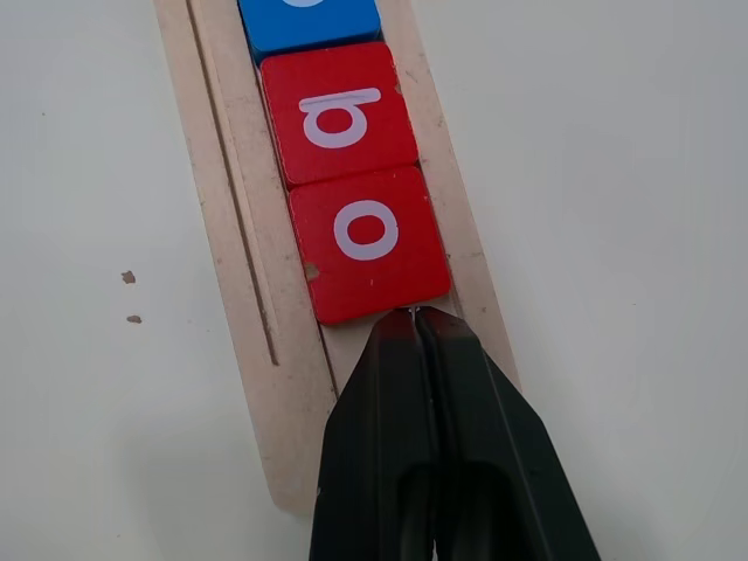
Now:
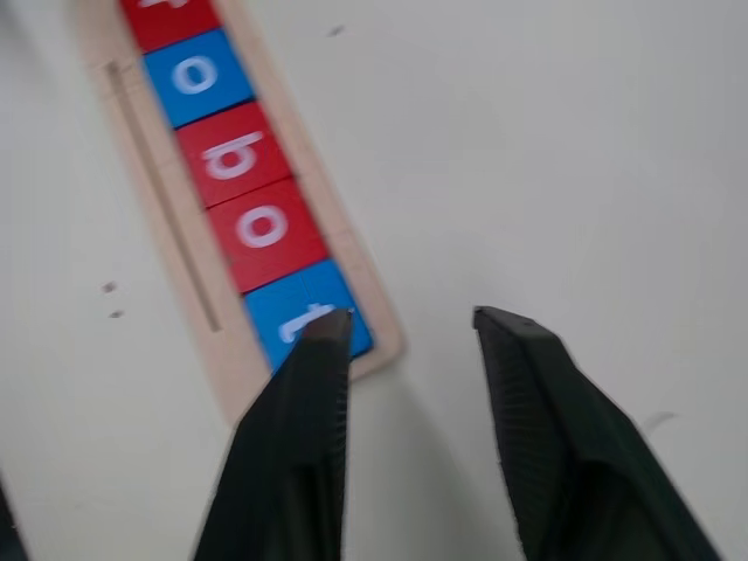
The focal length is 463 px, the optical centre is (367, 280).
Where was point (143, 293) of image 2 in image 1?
[176, 292]
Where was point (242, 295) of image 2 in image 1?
[321, 323]
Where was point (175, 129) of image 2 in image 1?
[261, 54]
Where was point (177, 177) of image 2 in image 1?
[252, 130]
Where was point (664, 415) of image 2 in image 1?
out of view
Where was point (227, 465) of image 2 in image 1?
on the gripper
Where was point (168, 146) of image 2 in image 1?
[247, 82]
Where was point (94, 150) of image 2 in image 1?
[131, 62]
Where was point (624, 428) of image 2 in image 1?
on the gripper
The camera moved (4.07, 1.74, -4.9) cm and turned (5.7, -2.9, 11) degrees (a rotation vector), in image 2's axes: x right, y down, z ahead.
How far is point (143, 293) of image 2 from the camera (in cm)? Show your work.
In image 1: (176, 292)
Lens distortion: small
Without the rotation = (176, 292) rotated by (-5.7, 2.9, -11) degrees = (211, 371)
Shift in y = 371 - 293 = 78 px
Pixels from centre = 371 - 280 = 91 px
Depth = (focal length · move down - pixels from centre · move ahead) / shift = (463 · 1.74 - 91 · (-4.9)) / 78 = (805.62 - (-445.9)) / 78 = 1251.52 / 78 = 16.0 cm
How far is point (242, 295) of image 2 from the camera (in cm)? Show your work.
In image 1: (321, 323)
Lens distortion: small
Without the rotation = (321, 323) rotated by (-5.7, 2.9, -11) degrees = (358, 375)
Shift in x = 358 - 242 = 116 px
Pixels from centre = 358 - 367 = -9 px
Depth = (focal length · move right - pixels from centre · move ahead) / shift = (463 · 4.07 - (-9) · (-4.9)) / 116 = (1884.41 - 44.1) / 116 = 1840.31 / 116 = 15.9 cm
